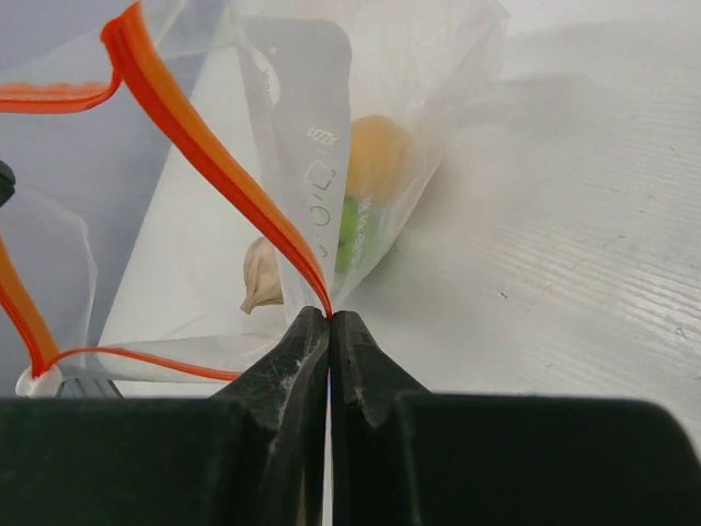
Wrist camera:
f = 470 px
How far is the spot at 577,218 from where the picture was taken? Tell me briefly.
Somewhere near 283 mm.
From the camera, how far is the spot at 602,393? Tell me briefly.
Roughly 256 mm.
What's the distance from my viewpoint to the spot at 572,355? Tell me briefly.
Somewhere near 269 mm.
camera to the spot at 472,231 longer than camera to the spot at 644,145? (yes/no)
Yes
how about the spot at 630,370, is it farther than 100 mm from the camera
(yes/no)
Yes
